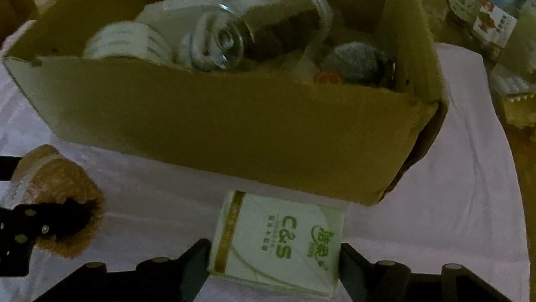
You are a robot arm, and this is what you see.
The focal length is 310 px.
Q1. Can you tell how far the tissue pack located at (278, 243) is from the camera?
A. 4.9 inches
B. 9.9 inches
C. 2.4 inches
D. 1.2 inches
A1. A.

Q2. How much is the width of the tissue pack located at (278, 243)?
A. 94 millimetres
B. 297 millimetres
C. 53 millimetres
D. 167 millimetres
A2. C.

